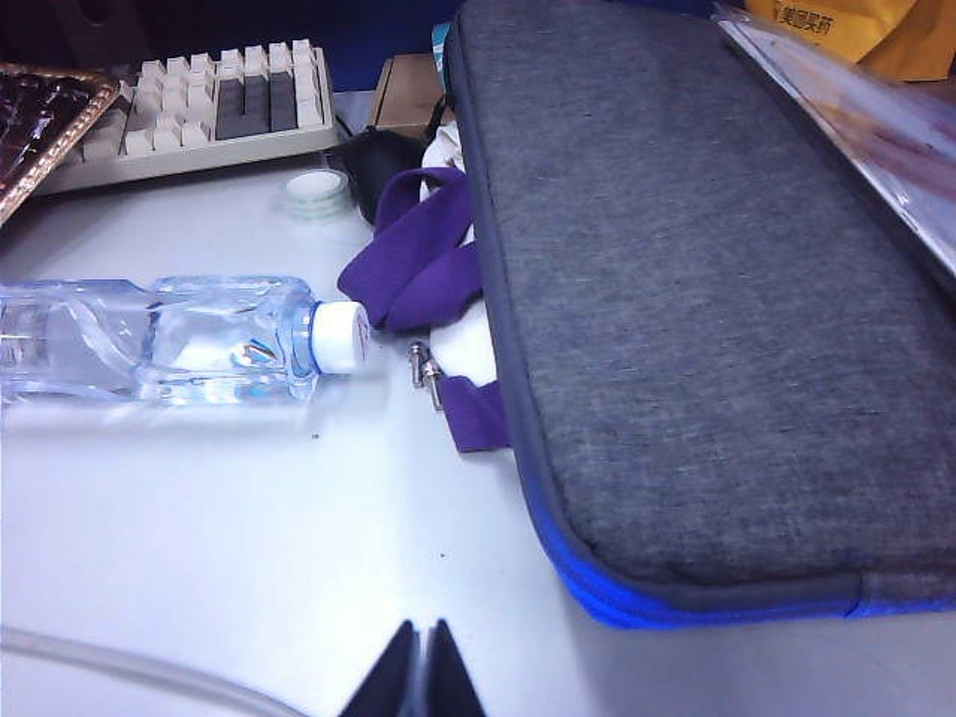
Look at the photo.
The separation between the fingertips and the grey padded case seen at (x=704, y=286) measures 18.9 cm.
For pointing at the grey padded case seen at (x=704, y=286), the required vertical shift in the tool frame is down.
